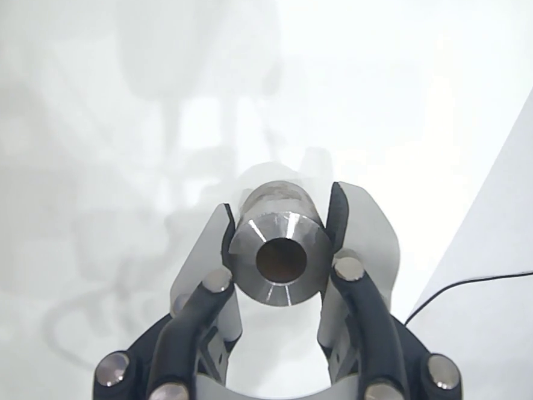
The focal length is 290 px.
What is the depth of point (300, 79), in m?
0.136
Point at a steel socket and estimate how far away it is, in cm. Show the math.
Location: (278, 249)
Opposite edges: (230, 243), (330, 243)
Apparent size = 330 - 230 = 100 px
Real size ~ 3.4 cm
Distance from the camera = focal length * real size / apparent size = 290 * 3.4 / 100 = 9.9 cm
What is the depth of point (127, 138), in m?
0.134
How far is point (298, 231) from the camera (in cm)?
9.9
